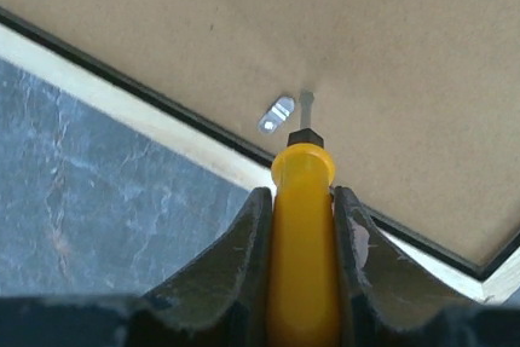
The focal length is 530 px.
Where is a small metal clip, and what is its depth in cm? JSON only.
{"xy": [276, 114], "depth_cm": 22.8}
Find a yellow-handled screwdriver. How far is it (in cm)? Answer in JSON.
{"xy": [305, 318], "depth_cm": 10.0}
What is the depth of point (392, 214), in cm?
24.4
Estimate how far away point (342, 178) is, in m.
0.239
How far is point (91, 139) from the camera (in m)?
0.266
